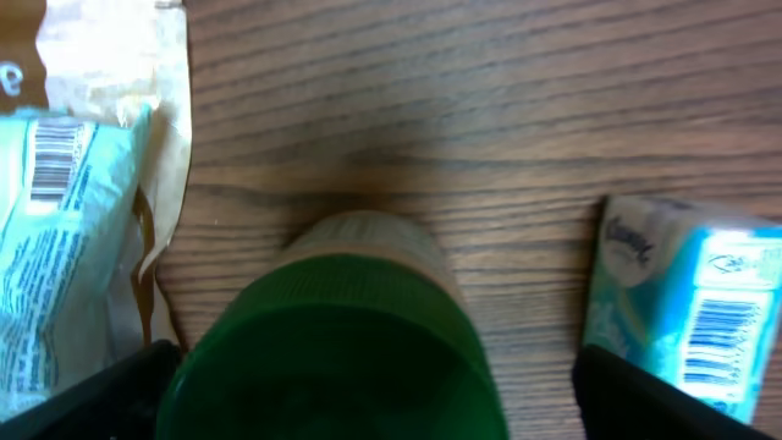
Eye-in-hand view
**Question:** Suppose someone stood far beyond both objects, looking straight back toward the camera. Which would be nearer to them, the green-lidded plastic jar at (337,356) or the small teal plastic-wrapped pack at (69,157)?
**Answer:** the small teal plastic-wrapped pack

**Question:** Would turning the camera right swing it toward or away from the small teal plastic-wrapped pack at (69,157)?
**Answer:** away from

**Question:** To increase the gap between the green-lidded plastic jar at (337,356) and the small teal plastic-wrapped pack at (69,157) by moving only the green-lidded plastic jar at (337,356), do I sweep it left or right in the image?
**Answer:** right

**Question:** Of the green-lidded plastic jar at (337,356) and the small teal plastic-wrapped pack at (69,157), is the green-lidded plastic jar at (337,356) the one that isn't nearer the camera?
**Answer:** no

